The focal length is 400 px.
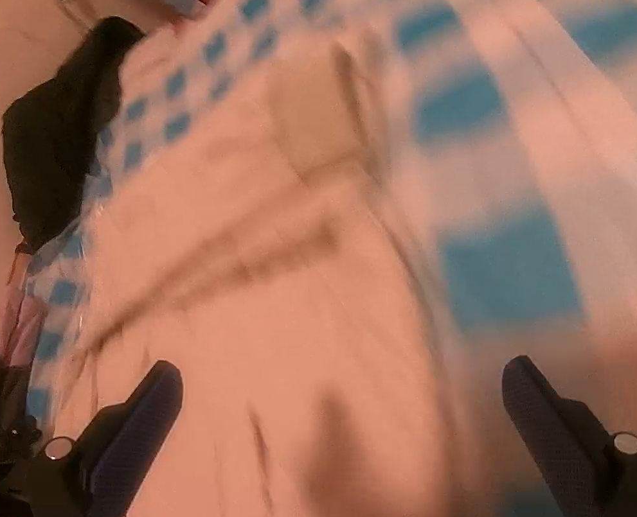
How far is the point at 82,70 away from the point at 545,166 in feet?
2.950

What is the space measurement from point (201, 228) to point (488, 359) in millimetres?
216

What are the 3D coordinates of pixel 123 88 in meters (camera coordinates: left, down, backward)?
(0.396, -0.338, -0.680)

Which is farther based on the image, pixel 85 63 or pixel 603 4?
pixel 85 63

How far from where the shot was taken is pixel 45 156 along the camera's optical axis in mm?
707

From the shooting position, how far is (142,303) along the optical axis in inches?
12.56

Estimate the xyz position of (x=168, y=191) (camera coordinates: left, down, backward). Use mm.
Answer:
(132, -58, -327)

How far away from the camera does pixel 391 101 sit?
0.228 m

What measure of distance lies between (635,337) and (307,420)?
0.466 feet

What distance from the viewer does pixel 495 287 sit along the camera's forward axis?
13.9cm

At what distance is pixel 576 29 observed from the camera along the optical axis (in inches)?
6.06

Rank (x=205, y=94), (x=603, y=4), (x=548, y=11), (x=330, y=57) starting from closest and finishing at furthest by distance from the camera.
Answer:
(x=603, y=4) < (x=548, y=11) < (x=330, y=57) < (x=205, y=94)

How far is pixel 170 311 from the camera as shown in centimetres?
29.1

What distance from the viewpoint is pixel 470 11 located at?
218mm

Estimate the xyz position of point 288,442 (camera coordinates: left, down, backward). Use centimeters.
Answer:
(1.6, 8.9, -17.7)

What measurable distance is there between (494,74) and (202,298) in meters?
0.232

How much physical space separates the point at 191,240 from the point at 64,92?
29.10 inches

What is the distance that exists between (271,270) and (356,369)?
89 mm

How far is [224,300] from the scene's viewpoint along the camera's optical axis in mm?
253

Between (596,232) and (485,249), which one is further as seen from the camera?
(485,249)

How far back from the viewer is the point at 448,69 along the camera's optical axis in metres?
0.208

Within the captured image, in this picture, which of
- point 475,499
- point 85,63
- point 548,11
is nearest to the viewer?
point 475,499
